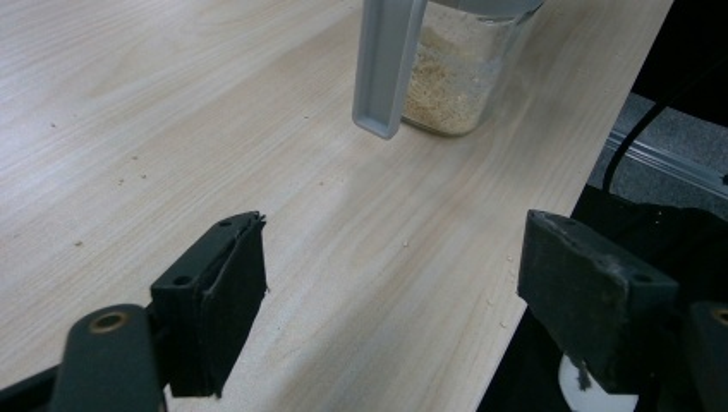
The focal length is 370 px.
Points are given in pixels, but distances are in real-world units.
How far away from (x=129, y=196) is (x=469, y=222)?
156 mm

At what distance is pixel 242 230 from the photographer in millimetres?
87

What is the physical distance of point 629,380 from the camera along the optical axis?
6.9 centimetres

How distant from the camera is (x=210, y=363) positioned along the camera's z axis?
0.223ft

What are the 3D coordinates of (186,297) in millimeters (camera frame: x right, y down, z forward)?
(-31, 16, 64)

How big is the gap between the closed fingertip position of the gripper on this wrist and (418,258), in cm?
5.1

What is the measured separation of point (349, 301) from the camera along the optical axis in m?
0.15

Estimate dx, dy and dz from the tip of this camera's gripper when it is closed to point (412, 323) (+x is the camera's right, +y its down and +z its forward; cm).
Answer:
(0.9, 3.8, 3.0)

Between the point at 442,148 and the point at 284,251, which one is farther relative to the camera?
the point at 442,148

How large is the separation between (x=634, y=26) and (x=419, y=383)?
1.071 ft

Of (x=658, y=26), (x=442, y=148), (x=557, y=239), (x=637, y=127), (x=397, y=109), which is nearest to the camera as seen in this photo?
(x=557, y=239)

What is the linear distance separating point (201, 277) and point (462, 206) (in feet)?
0.44

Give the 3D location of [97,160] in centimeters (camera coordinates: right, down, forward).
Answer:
(-12.9, -2.2, 17.9)

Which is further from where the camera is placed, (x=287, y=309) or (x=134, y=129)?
(x=134, y=129)

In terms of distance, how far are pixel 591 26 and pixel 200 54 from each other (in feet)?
0.95

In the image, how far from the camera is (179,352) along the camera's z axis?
0.219 feet

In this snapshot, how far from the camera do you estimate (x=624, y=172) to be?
0.99m

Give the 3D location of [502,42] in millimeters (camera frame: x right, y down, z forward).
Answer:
(59, -70, 158)

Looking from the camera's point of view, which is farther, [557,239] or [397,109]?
[397,109]

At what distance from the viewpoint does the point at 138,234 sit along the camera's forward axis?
0.16 m

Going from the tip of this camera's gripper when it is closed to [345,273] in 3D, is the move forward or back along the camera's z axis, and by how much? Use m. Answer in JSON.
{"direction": "forward", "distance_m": 0.041}

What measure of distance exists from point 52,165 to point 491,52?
0.686 ft

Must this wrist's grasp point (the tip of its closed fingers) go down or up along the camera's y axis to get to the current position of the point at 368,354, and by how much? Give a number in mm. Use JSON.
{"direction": "down", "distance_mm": 47}

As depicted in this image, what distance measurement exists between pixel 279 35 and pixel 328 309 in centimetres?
19.4

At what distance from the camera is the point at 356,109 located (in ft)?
0.55

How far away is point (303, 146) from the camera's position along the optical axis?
194 millimetres

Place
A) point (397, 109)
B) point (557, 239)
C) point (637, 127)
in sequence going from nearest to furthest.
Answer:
point (557, 239) < point (397, 109) < point (637, 127)
